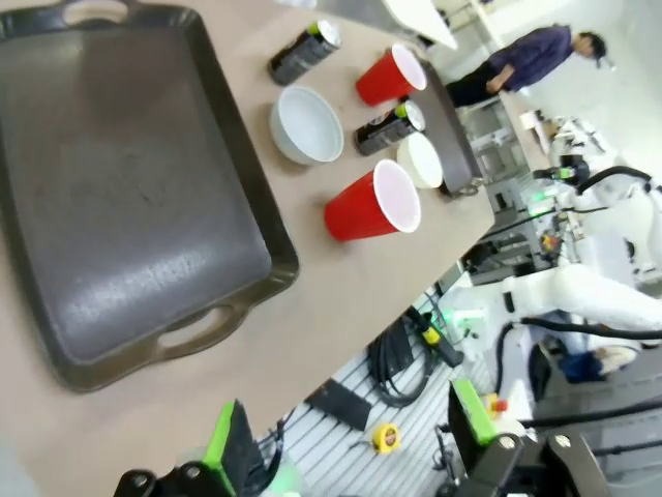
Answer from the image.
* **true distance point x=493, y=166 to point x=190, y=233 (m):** 3.43
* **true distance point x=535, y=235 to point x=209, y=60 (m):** 2.42
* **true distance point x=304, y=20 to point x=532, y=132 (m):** 2.23
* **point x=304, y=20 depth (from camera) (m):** 0.61
